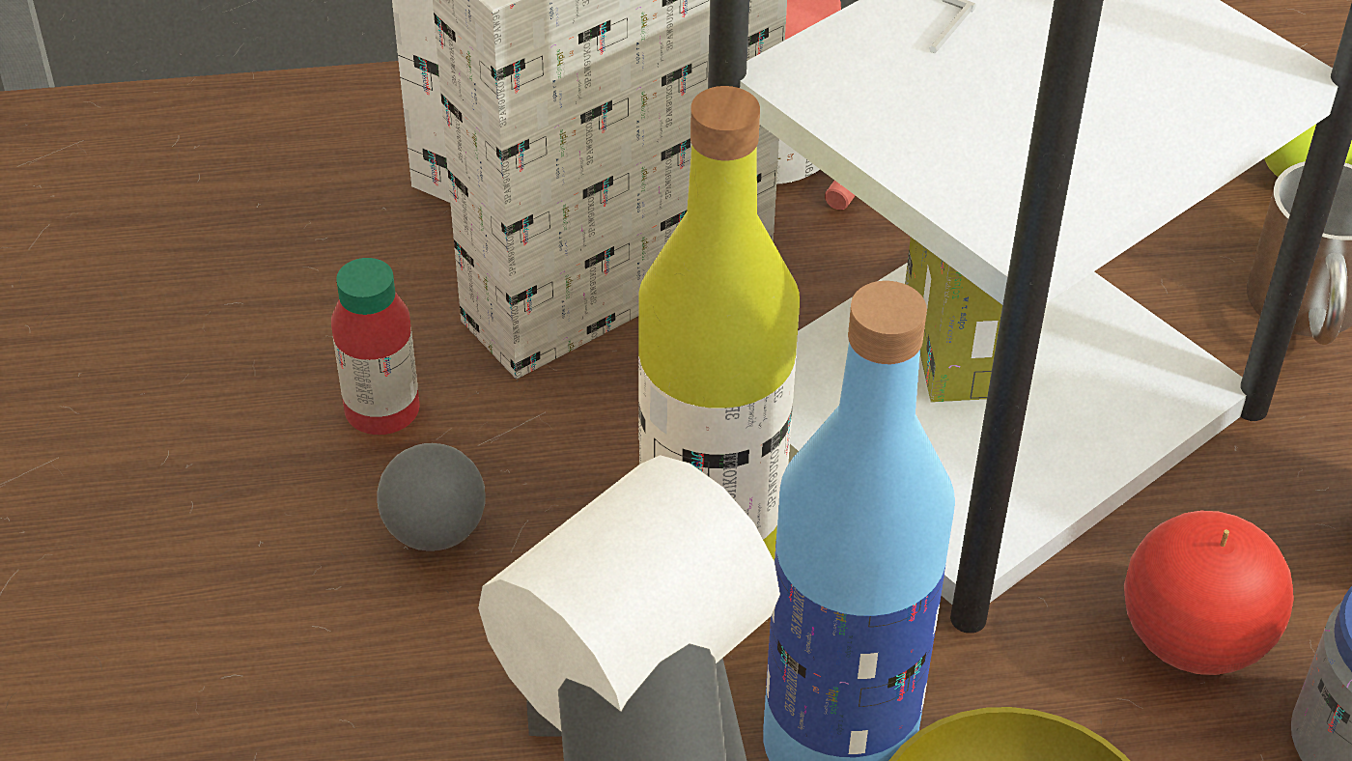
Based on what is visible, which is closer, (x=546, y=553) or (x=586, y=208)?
(x=546, y=553)

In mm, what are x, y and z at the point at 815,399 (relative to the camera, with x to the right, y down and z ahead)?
(78, 10, 1209)

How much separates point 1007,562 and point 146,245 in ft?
1.82

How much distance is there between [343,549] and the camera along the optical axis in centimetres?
115.6

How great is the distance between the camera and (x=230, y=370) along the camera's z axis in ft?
4.08

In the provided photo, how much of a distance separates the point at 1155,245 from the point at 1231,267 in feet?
0.15

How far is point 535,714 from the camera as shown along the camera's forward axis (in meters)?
1.06

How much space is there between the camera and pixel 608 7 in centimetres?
110.0

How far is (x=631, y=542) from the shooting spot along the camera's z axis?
674 mm

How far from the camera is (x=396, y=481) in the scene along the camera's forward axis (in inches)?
44.19

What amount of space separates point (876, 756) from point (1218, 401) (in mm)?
324

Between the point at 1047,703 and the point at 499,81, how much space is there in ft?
1.36

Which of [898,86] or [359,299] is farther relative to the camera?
[359,299]

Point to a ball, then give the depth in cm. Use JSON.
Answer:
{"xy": [431, 496], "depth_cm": 111.6}

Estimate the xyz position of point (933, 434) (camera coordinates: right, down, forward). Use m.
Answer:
(0.141, 0.029, 1.192)

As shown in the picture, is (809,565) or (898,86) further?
(898,86)

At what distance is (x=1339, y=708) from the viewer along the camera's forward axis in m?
1.02

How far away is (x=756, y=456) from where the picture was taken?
1058 mm
